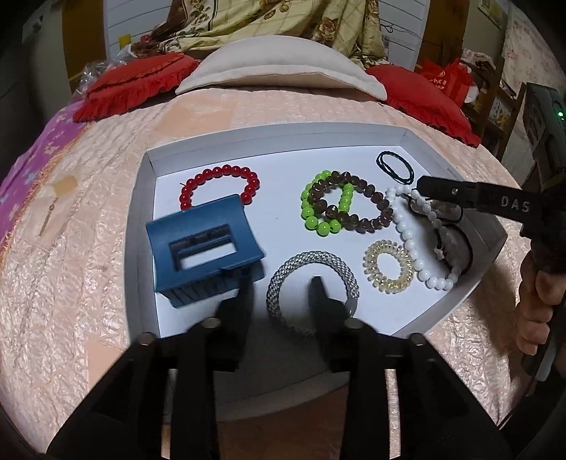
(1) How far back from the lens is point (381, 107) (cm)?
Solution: Roughly 36.7 centimetres
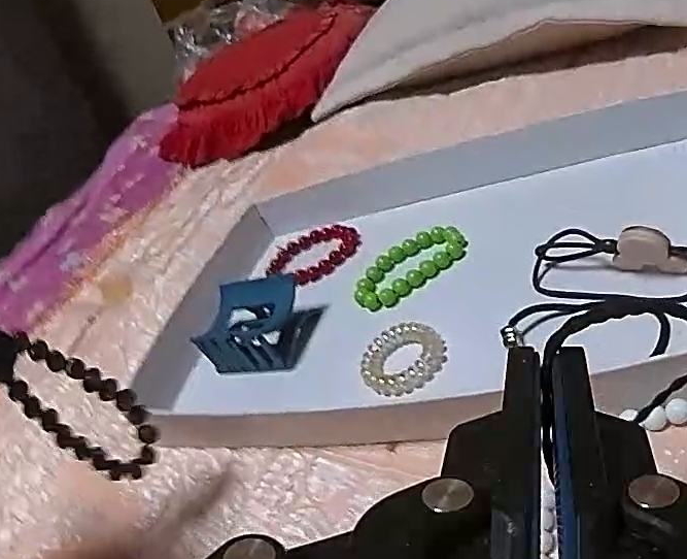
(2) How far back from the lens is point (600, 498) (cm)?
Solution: Roughly 7.9 centimetres
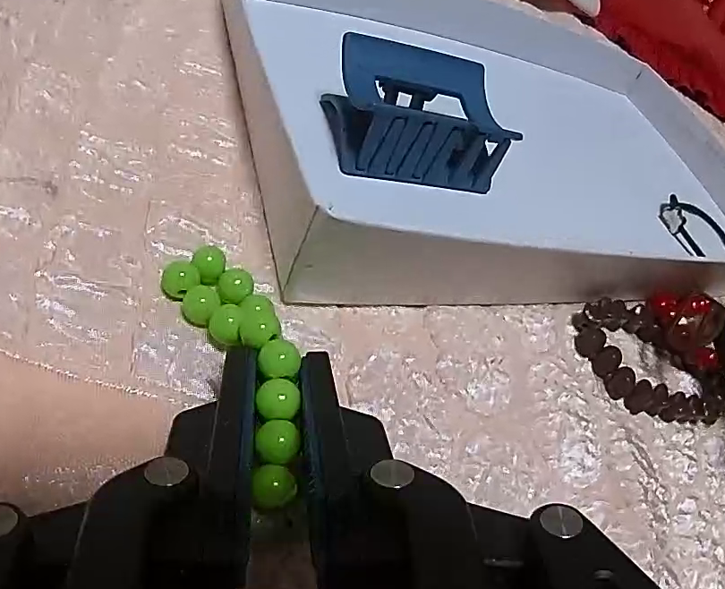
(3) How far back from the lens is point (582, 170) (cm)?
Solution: Roughly 26.5 centimetres
